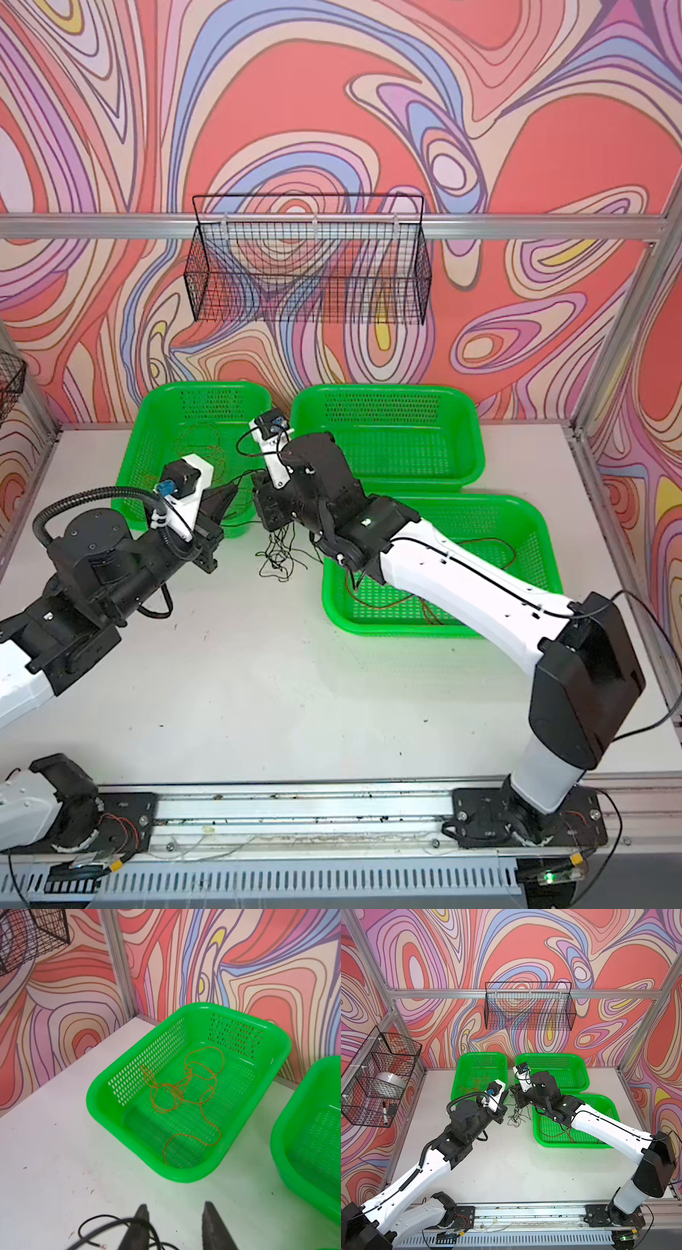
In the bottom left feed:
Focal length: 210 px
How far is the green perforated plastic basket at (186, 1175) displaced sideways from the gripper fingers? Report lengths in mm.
Right 21 mm.
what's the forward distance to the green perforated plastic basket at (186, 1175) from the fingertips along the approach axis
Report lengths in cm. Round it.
About 15 cm.
